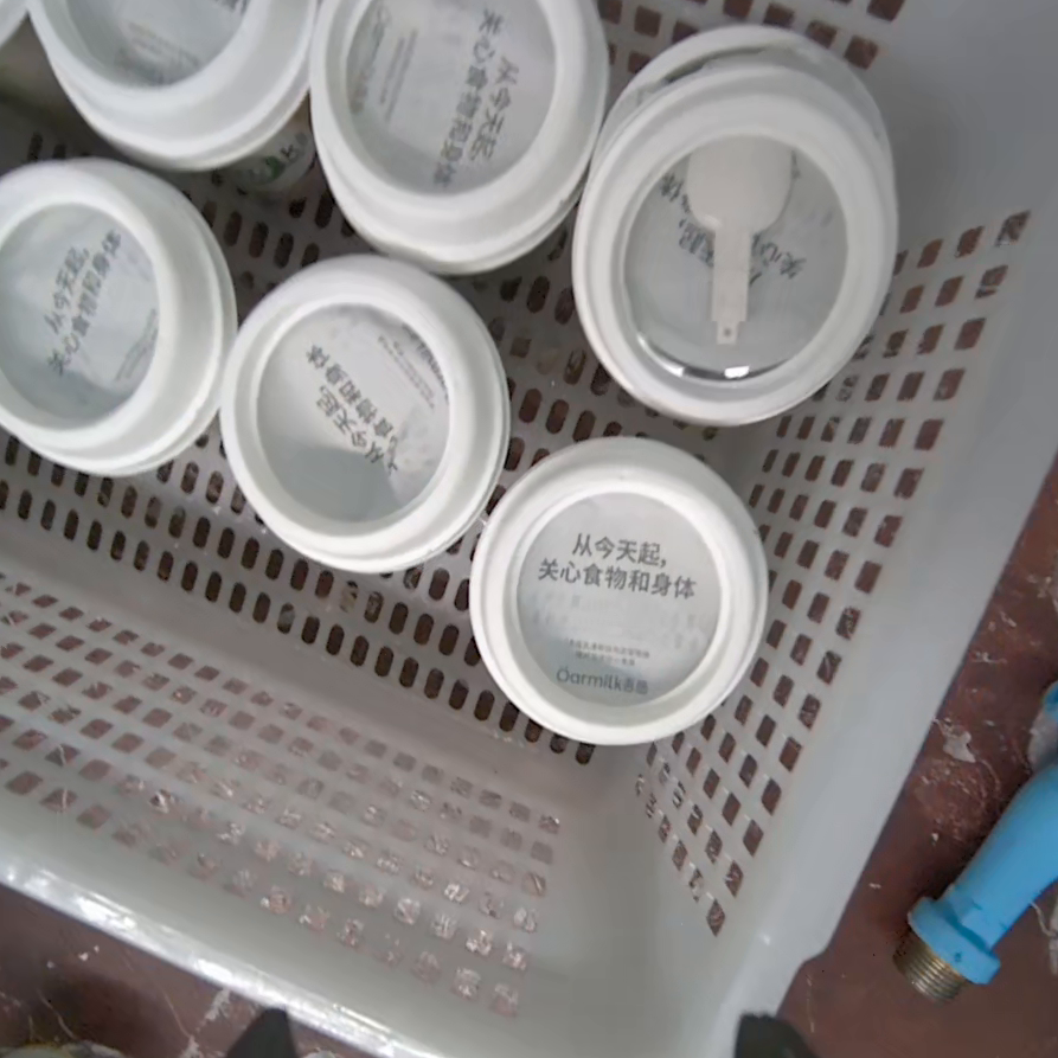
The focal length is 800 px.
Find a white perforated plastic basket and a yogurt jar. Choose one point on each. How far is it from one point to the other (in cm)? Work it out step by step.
White perforated plastic basket: pixel (203, 736), depth ≈ 24.7 cm
Yogurt jar: pixel (463, 55), depth ≈ 18.7 cm
Difference across the image ≈ 17.9 cm
Depth difference = 24.7 − 18.7 = 6.0 cm
Total distance = √(difference across the image² + depth difference²) = √(17.9² + 6.0²) = 18.9 cm
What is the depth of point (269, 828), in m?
0.225
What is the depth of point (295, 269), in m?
0.269
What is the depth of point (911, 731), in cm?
16.6
